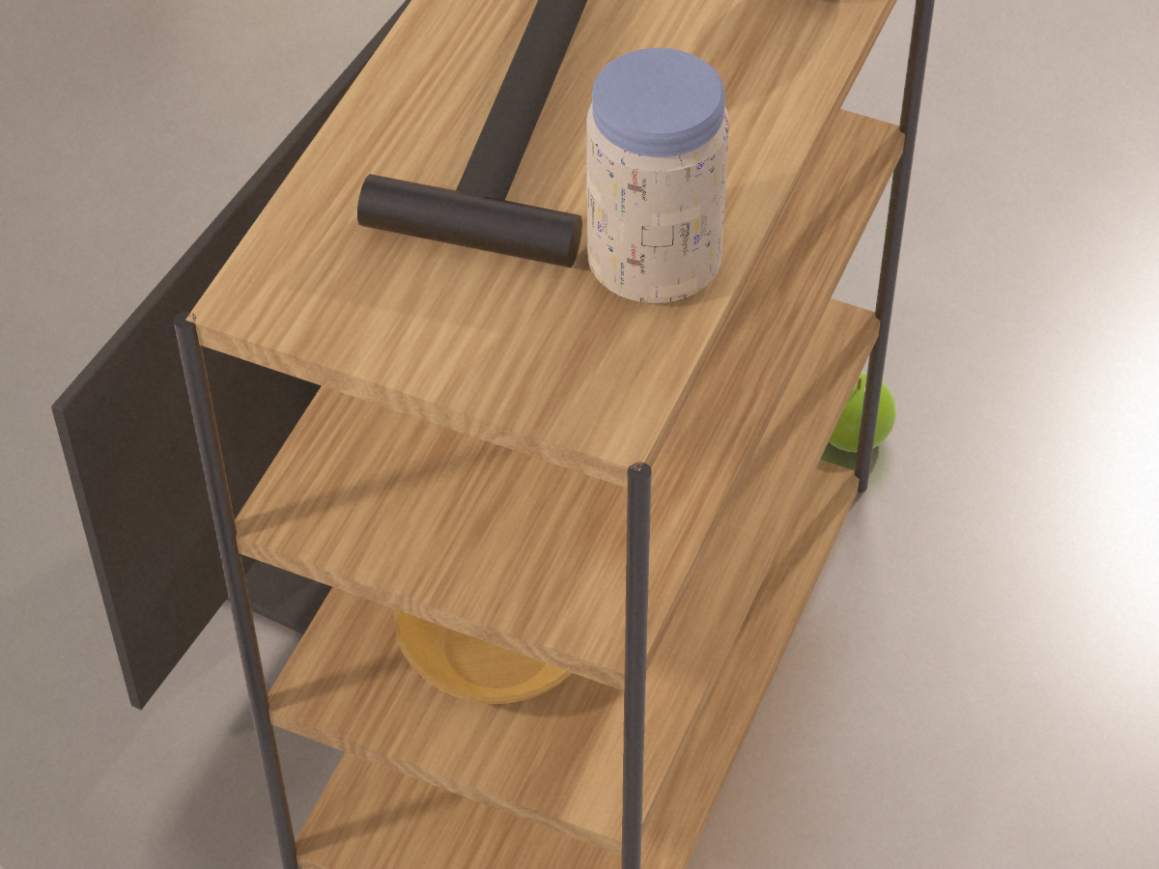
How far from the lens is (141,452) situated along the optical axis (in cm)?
149.4

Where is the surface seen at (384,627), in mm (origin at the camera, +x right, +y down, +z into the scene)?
(-120, 119, 1530)

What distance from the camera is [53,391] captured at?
190.1 centimetres

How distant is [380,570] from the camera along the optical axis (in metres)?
1.34

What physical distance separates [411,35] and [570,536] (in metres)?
0.29

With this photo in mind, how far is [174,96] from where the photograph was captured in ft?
6.91

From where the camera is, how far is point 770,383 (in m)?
1.42

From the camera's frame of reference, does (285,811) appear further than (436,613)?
Yes

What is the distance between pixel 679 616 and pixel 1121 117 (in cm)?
77.6

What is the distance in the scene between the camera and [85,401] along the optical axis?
4.623 ft

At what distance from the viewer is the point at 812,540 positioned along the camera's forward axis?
178.8cm

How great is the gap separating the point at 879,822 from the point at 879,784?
2.9 cm

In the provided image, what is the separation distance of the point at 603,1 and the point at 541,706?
1.389 ft

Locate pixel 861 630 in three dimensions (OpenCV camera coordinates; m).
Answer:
(0.200, 0.139, 1.758)

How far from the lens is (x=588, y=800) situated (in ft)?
4.76

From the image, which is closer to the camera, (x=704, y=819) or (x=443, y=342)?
(x=443, y=342)
